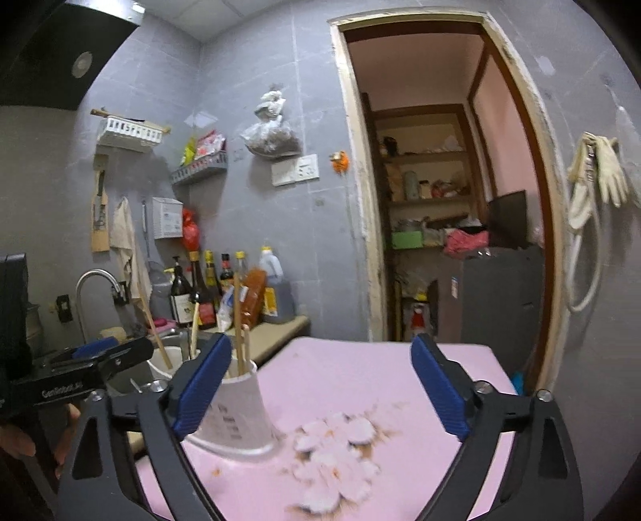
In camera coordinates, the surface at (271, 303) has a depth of 779 mm.
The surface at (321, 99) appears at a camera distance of 742 mm.
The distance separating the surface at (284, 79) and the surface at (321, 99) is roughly 213 mm.
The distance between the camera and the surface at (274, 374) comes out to 456 mm.
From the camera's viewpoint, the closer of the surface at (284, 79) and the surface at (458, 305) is the surface at (284, 79).
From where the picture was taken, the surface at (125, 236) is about 647 mm away.
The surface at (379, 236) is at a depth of 781 mm.
